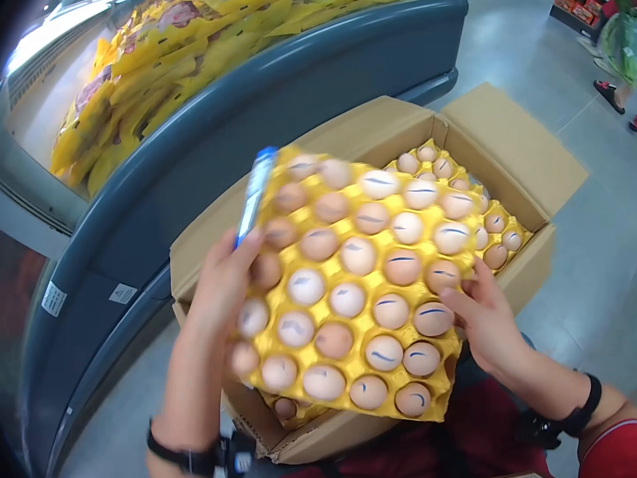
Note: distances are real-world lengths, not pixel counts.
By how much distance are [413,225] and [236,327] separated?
0.759ft

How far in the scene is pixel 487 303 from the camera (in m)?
0.22

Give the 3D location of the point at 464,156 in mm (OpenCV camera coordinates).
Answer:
(285, -171, 480)

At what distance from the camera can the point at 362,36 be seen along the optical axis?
41.7 cm

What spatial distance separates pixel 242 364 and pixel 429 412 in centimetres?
21.7

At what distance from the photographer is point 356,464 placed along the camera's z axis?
352mm

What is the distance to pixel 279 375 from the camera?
0.865 feet

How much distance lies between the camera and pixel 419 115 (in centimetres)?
48.0

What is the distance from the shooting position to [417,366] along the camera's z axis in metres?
0.26

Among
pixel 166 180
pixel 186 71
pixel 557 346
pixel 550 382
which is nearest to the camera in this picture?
pixel 550 382

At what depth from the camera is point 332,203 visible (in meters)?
0.33

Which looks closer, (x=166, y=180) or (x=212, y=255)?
(x=212, y=255)

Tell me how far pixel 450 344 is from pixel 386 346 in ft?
0.24

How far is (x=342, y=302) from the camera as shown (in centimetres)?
28.9

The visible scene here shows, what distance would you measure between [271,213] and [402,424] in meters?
0.40

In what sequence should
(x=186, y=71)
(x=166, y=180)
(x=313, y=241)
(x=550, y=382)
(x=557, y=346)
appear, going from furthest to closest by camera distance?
(x=557, y=346)
(x=166, y=180)
(x=186, y=71)
(x=313, y=241)
(x=550, y=382)

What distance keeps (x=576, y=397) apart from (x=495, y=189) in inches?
16.20

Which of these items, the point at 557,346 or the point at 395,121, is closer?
the point at 395,121

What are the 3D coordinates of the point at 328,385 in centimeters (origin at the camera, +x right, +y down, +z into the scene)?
(0.3, 15.0, 25.7)

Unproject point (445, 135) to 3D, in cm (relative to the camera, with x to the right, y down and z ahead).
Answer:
(24.7, -21.5, 48.6)

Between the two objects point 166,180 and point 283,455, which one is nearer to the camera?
point 283,455

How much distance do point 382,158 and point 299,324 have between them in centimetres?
35.2

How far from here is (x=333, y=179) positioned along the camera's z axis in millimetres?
348
